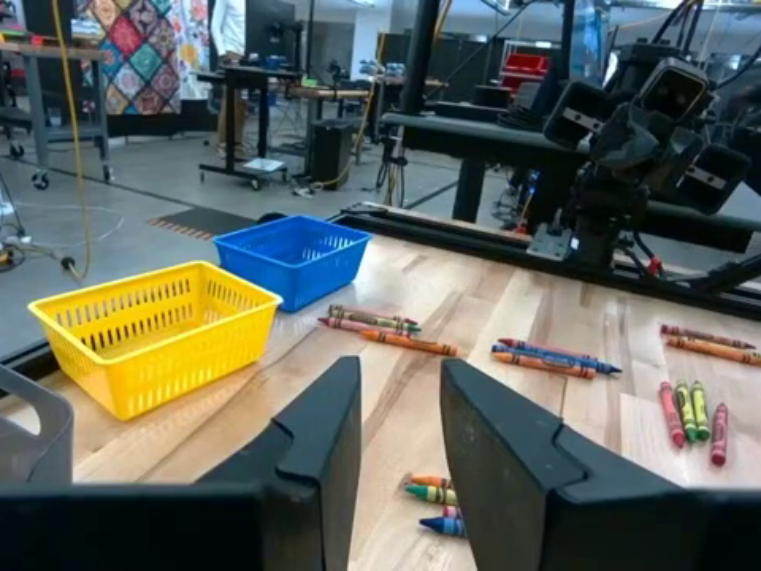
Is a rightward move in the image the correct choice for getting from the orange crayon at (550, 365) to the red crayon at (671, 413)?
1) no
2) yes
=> 2
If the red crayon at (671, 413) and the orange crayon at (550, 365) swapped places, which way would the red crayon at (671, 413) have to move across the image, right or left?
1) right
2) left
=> 2
